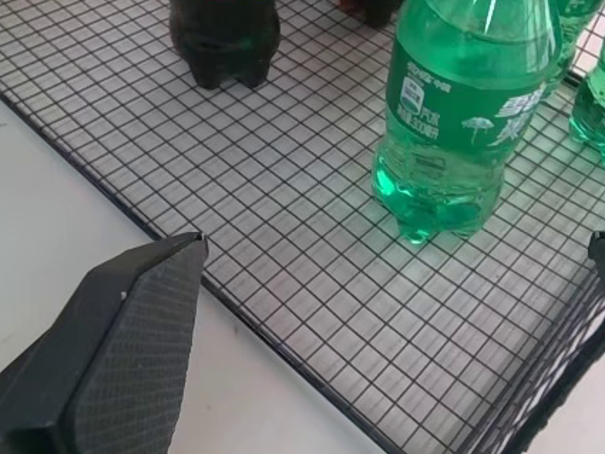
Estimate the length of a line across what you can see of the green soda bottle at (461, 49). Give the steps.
Physical size ≈ 5.9 cm
Edge pixels: (396, 39), (553, 65)
Apparent size = √((553 - 396)² + (65 - 39)²) = 159 px
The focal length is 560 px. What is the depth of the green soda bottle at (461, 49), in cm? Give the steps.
Depth = focal length · physical size / apparent size = 560 · 5.9 / 159 = 20.8 cm
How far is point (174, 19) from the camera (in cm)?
29.5
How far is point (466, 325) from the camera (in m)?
0.258
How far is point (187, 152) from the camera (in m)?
0.304
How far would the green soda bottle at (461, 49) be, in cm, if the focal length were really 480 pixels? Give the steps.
Depth = focal length · physical size / apparent size = 480 · 5.9 / 159 = 17.8 cm
